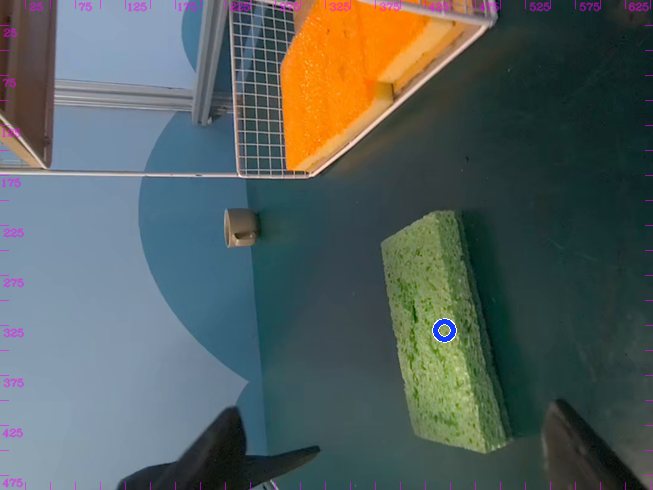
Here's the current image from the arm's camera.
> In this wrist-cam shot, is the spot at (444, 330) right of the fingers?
yes
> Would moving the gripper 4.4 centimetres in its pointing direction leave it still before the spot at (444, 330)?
yes
